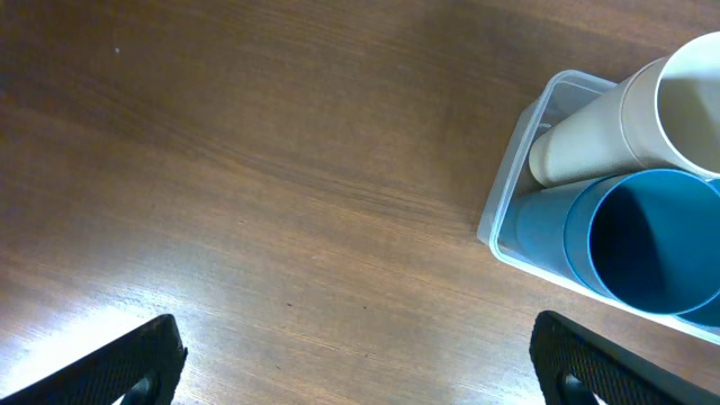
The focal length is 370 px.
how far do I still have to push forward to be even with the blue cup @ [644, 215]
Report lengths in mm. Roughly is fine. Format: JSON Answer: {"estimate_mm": 176}
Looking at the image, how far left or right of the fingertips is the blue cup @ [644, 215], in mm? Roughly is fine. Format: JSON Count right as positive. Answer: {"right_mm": 219}
